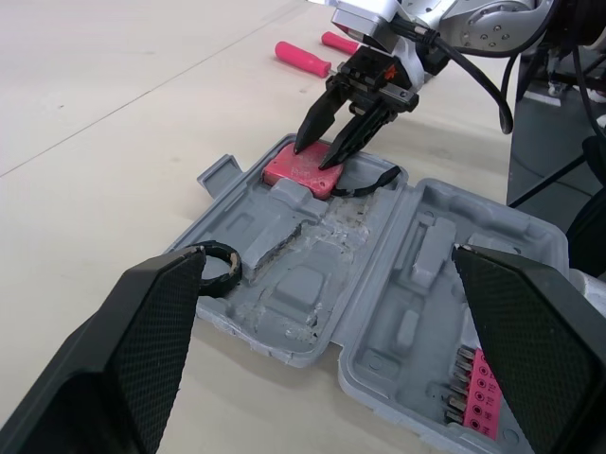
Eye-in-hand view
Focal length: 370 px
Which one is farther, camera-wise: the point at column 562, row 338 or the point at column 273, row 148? The point at column 273, row 148 is the more distant one.
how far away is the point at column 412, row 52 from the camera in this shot Roughly 30.0 centimetres from the viewpoint.
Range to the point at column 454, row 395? Maybe 20.0 centimetres.
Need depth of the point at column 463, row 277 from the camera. It's 10.0 centimetres away.
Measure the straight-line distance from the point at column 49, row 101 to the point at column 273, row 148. 26.3 centimetres
